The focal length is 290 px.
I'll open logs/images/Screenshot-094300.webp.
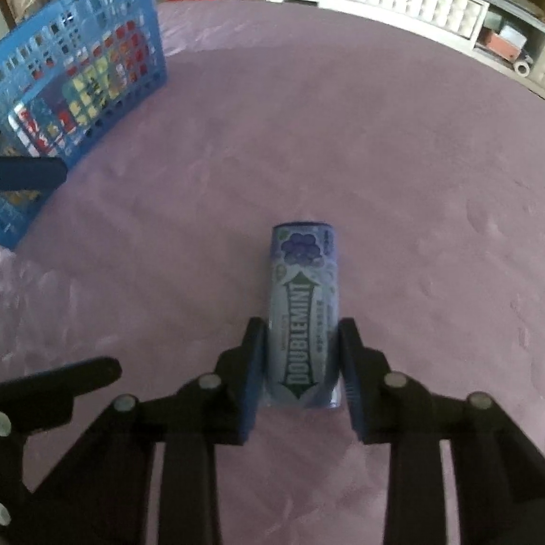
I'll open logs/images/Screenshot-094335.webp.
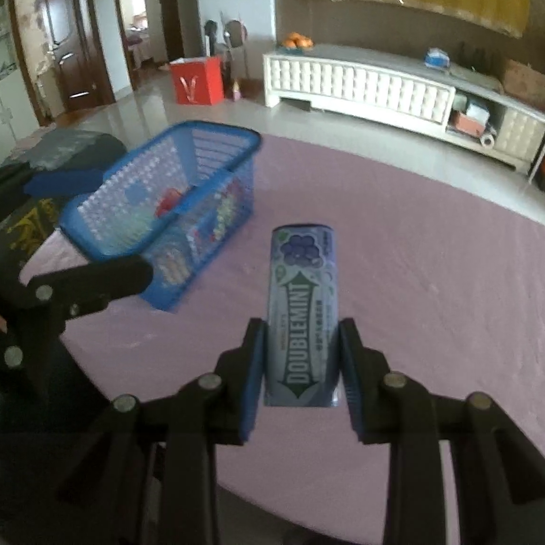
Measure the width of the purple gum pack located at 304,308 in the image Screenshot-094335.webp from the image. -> 2.9 centimeters
